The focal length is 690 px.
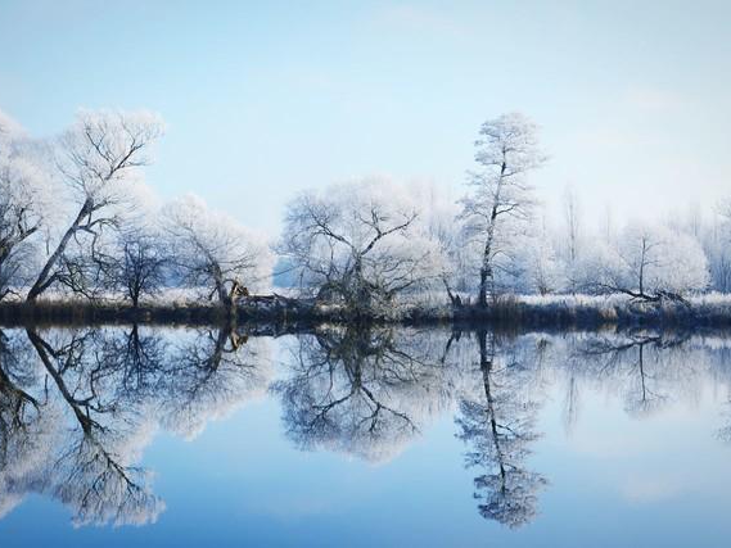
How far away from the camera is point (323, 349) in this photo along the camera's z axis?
17637 millimetres

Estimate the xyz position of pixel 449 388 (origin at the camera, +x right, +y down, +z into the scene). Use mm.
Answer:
(1449, 1986, 11940)

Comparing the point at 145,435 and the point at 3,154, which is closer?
the point at 145,435

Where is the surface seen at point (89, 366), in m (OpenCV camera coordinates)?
(-5.60, 1.88, 13.78)

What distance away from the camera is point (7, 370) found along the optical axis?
1255cm

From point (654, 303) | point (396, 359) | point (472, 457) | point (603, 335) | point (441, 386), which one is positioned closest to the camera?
point (472, 457)

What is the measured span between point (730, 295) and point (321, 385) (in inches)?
943

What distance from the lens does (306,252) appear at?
91.2 ft

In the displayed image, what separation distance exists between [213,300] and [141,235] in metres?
3.91

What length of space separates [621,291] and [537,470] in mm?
26551

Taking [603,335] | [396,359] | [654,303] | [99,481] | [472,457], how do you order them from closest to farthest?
[99,481] < [472,457] < [396,359] < [603,335] < [654,303]

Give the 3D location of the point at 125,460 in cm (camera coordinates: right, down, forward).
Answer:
(-253, 196, 716)

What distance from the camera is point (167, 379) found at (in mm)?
12448

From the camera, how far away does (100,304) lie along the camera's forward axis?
26.0 meters

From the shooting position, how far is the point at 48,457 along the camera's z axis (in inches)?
276

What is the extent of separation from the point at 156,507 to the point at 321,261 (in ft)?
71.0

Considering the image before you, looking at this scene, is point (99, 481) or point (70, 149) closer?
point (99, 481)

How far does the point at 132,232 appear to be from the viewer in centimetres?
2710

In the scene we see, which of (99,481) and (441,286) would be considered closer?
(99,481)

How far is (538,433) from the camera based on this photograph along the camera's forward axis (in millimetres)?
8816

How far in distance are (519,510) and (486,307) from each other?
69.9 ft

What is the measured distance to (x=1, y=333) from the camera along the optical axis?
2007 cm

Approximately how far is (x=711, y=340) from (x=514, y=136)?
10800 mm
